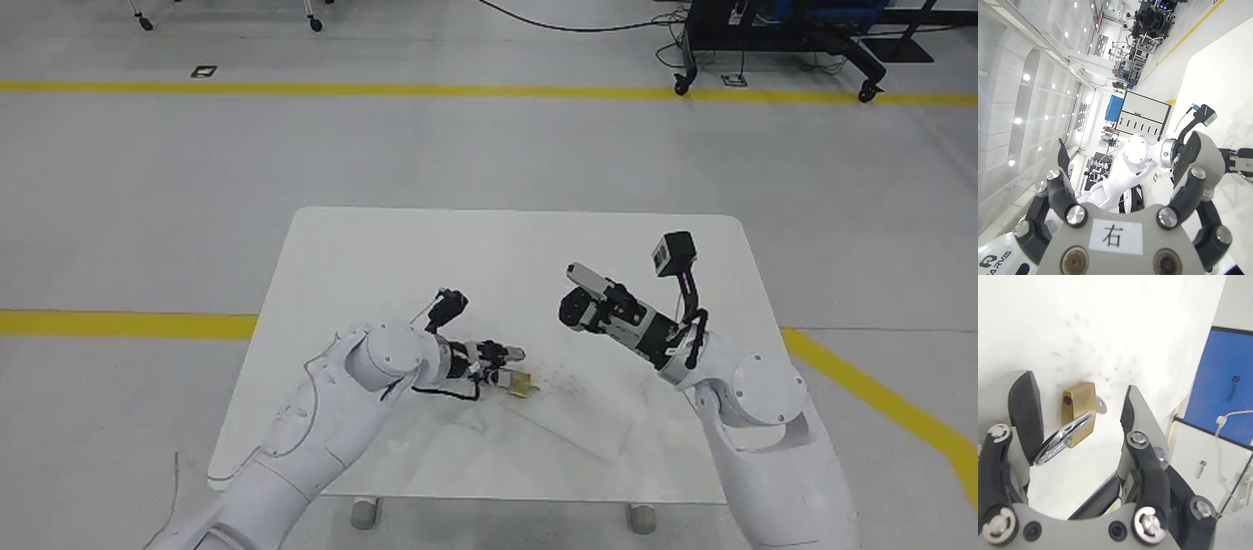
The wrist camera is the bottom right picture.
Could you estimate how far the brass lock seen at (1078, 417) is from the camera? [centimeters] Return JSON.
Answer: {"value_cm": 14.0}
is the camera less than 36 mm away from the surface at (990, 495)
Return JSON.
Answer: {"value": false}
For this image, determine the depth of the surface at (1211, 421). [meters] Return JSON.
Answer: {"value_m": 3.208}
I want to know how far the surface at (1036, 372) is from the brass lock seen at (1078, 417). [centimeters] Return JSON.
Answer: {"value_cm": 4.2}
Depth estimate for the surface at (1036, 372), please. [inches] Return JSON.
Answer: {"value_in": 4.7}
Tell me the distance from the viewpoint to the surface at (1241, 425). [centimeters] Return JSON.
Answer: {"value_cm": 297.3}
